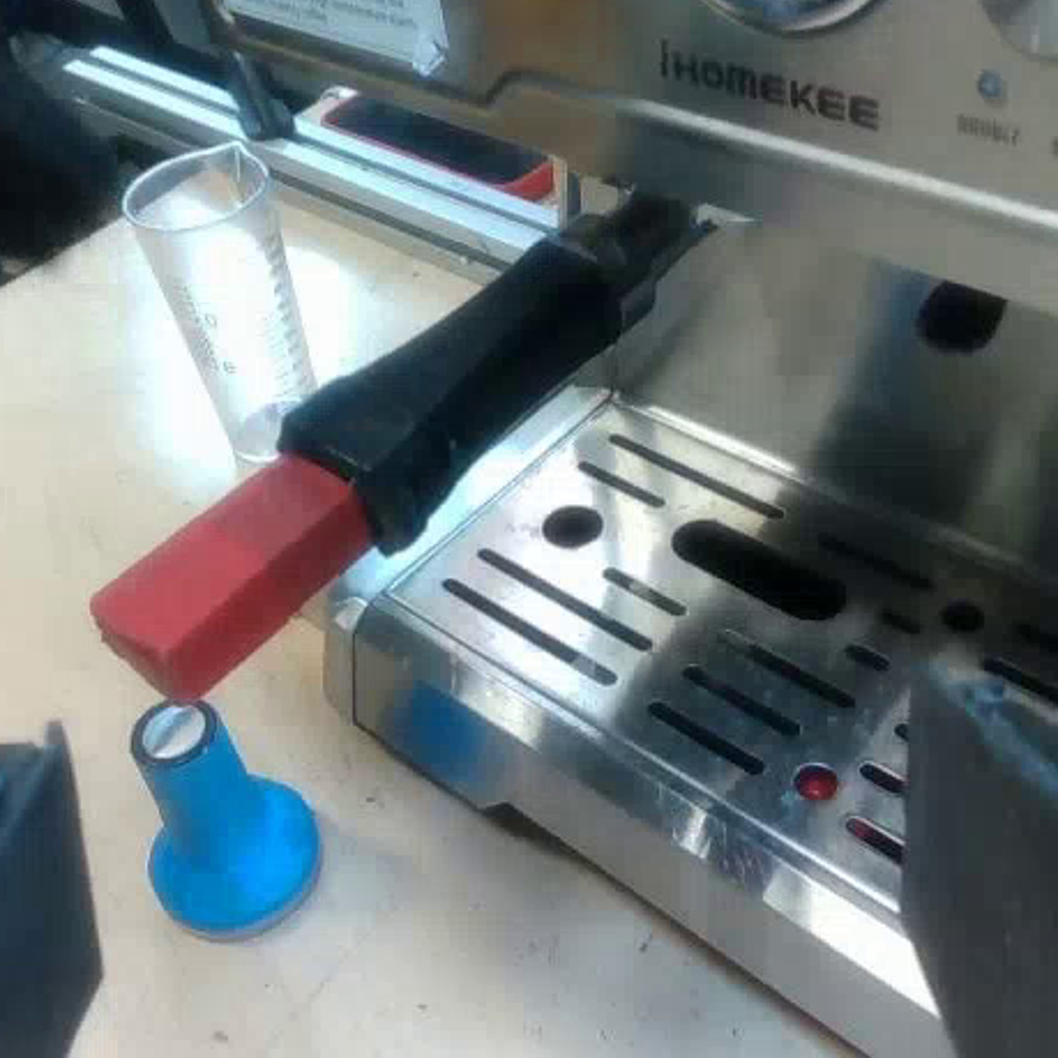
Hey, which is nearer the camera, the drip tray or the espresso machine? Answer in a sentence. Depth-wise, of the drip tray and the espresso machine, the nearer is the espresso machine.
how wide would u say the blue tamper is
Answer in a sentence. The real-world width of the blue tamper is close to 4.7 centimetres.
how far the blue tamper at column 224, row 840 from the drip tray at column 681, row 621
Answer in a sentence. The distance separating the blue tamper and the drip tray is roughly 14.3 centimetres.
